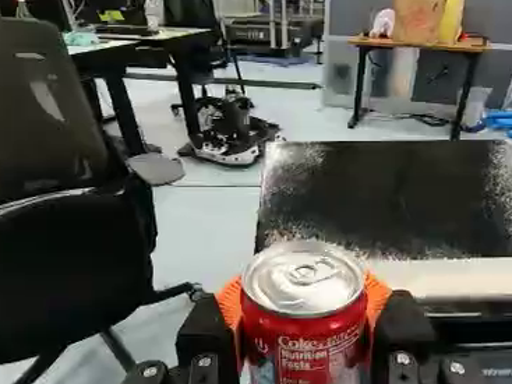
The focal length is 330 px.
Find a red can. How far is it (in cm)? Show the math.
Position in the image: (302, 286)
Opposite edges: (247, 355), (360, 355)
Span in the image = 360 - 247 = 113 px
True span ≈ 5.1 cm
Depth = focal length × true span / span in the image = 330 × 5.1 / 113 = 14.9 cm
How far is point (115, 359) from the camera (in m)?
1.124
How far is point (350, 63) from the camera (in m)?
3.407
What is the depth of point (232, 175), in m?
2.250
